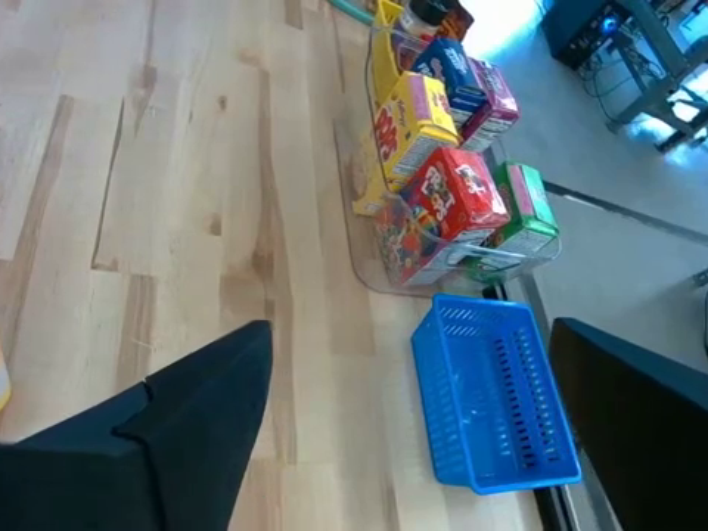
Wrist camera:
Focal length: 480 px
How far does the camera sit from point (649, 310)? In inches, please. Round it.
90 inches
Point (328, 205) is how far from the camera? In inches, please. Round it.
19 inches
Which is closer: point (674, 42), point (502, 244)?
point (502, 244)
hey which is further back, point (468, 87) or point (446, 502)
point (468, 87)
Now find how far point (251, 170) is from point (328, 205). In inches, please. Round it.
3 inches
